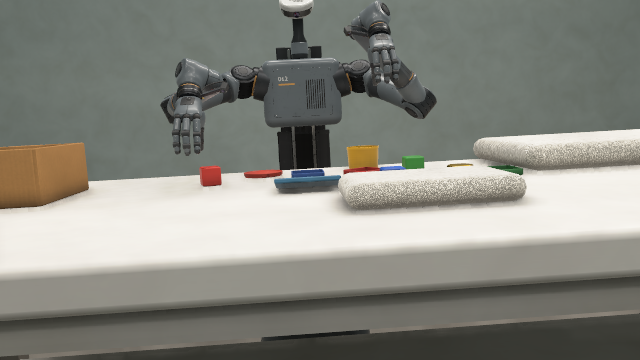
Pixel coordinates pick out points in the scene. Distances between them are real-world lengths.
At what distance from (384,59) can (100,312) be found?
0.98 meters

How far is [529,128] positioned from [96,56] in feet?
18.53

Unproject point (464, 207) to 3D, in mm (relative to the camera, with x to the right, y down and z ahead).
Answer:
(246, 47, 873)

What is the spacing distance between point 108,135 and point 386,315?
6.50 meters

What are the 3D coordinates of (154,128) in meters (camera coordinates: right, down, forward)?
(-2.108, -0.656, 6.534)

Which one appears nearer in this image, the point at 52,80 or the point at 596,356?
the point at 596,356

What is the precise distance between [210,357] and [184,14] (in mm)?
5703

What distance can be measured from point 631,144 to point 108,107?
628.1cm

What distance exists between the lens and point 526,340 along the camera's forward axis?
4.889 feet

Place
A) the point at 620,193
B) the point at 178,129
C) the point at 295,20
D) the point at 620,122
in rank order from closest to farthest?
the point at 620,193 → the point at 178,129 → the point at 295,20 → the point at 620,122

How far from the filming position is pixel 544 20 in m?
6.65

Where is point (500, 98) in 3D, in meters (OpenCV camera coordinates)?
(2.372, -1.071, 6.739)

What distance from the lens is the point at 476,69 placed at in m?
6.68

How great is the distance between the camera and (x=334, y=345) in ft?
5.00

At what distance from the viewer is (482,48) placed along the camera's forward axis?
664.8cm

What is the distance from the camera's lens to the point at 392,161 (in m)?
6.76

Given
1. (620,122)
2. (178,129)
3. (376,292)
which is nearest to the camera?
(376,292)

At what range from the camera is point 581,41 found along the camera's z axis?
6.71 meters

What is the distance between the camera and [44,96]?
6411mm

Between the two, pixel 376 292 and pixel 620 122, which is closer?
pixel 376 292

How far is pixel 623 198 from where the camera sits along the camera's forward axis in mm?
878

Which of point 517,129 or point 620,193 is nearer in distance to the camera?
point 620,193

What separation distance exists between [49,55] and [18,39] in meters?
0.41
